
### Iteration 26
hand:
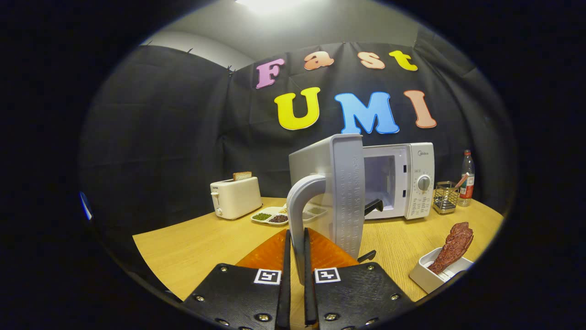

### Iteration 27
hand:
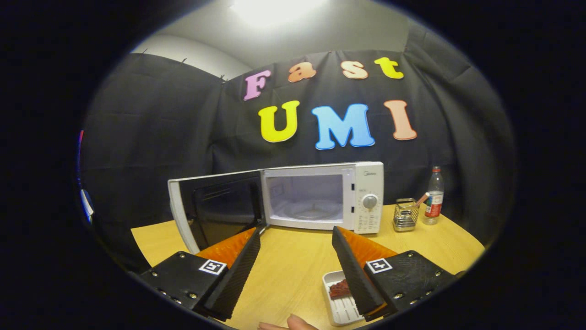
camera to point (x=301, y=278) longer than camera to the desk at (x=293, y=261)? no
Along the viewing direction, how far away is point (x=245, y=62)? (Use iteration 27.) 181.1 cm
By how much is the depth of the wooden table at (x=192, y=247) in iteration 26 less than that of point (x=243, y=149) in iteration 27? 72.0 cm

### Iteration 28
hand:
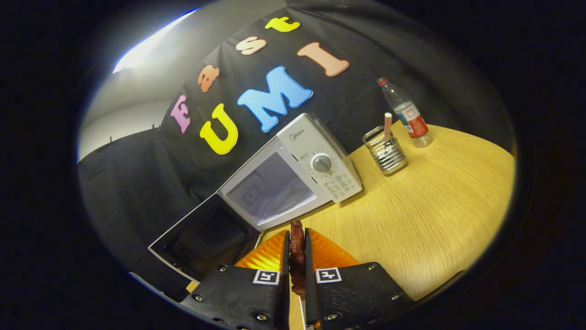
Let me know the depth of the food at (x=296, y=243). 11.1 cm
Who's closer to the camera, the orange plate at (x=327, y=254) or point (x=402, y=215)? the orange plate at (x=327, y=254)
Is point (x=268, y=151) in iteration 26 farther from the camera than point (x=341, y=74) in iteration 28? yes
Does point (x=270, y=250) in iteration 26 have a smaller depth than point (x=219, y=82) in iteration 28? yes

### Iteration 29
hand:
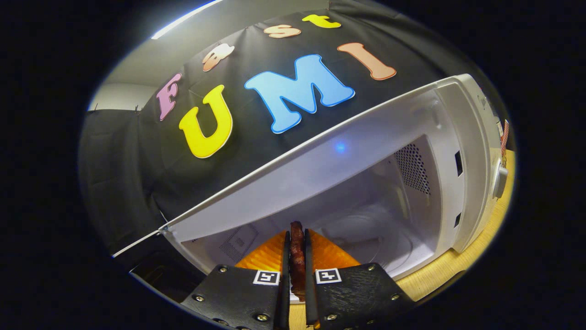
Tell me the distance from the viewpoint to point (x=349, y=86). 43.4 cm
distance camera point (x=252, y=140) 50.0 cm
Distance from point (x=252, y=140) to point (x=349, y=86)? 41.7 cm
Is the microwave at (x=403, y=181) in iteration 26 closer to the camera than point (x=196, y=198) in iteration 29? yes
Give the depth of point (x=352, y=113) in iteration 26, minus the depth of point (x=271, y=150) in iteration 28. 40.3 cm

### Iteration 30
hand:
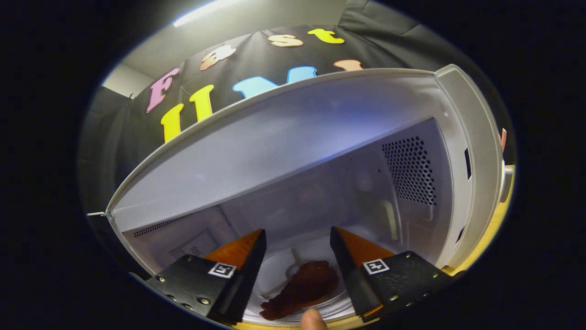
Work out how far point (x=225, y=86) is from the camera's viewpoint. 46.0 cm
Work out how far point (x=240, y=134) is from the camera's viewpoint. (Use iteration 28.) 79.8 cm
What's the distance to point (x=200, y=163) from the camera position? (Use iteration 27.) 95.9 cm

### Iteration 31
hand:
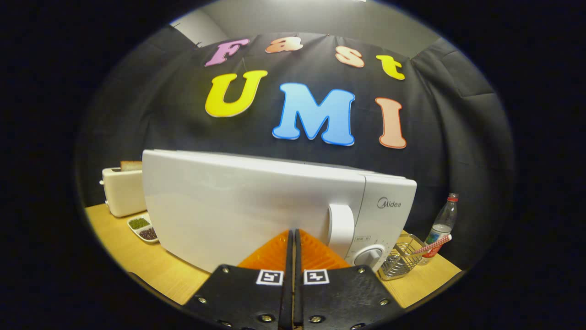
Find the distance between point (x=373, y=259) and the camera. 11.6 cm
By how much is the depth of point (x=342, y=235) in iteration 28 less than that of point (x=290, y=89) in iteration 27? 65.9 cm
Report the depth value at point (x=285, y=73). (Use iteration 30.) 46.9 cm
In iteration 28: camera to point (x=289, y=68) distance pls 60.6 cm
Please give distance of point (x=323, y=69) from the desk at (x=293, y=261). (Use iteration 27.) 123.4 cm
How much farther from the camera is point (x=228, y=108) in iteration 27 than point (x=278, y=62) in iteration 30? 59.4 cm
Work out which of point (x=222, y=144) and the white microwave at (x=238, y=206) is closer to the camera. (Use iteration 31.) the white microwave at (x=238, y=206)
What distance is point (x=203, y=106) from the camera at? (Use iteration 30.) 45.1 cm
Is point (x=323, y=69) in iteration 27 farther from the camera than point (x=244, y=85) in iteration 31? yes
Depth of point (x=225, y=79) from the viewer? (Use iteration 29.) 49.1 cm
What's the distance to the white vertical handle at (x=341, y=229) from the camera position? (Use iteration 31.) 10.9 cm
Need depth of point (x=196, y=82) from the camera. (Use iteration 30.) 46.6 cm
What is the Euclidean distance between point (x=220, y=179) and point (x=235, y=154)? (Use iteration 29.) 13.2 cm
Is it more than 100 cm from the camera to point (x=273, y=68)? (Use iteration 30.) no
